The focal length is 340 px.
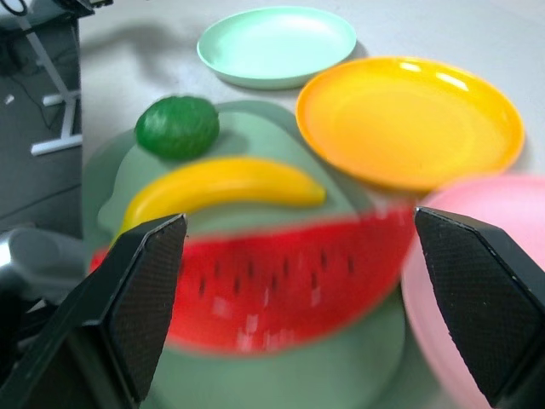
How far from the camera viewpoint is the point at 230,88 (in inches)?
14.92

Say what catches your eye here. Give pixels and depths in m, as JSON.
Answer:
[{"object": "watermelon wedge", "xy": [272, 281], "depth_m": 0.171}]

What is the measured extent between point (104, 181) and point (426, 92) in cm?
32.2

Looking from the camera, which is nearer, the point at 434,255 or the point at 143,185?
the point at 434,255

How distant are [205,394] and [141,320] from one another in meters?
0.14

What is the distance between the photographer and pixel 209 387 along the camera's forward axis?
0.592ft

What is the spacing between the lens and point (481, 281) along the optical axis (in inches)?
2.76

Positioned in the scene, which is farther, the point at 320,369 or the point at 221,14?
the point at 221,14

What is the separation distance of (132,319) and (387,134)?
0.951 feet

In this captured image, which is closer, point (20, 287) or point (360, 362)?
point (360, 362)

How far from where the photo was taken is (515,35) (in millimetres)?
410

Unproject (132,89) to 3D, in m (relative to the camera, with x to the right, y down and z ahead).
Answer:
(-0.161, -0.136, 0.394)

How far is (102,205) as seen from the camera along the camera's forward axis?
0.28 metres

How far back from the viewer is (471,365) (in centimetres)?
7.3

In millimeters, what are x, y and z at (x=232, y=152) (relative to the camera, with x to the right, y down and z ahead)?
(-33, -46, 303)

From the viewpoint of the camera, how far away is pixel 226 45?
443 mm

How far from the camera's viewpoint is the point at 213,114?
288 mm

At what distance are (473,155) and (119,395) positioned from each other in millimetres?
300
